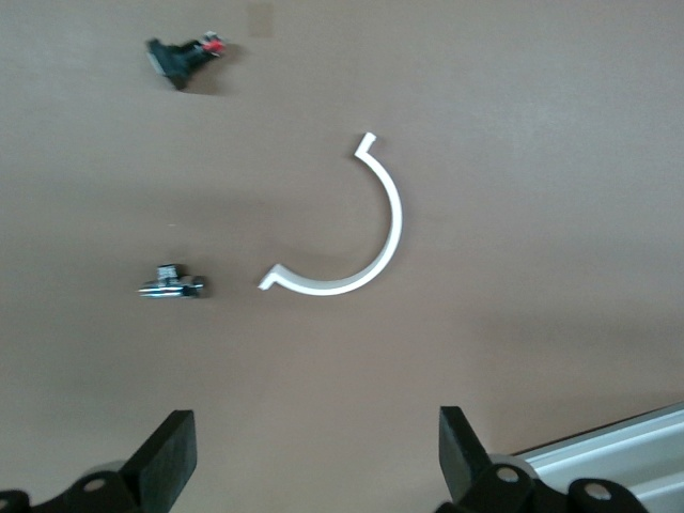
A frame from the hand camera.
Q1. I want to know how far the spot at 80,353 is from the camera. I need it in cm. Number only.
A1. 48.5

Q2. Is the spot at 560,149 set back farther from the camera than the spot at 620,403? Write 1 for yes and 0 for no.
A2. 0

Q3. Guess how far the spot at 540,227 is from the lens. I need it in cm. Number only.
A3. 43.7

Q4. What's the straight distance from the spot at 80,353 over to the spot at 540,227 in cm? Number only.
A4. 54.1

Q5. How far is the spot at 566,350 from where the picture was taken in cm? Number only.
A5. 47.3

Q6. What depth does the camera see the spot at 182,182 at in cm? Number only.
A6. 43.2

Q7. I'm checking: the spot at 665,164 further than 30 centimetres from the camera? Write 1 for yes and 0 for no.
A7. 1

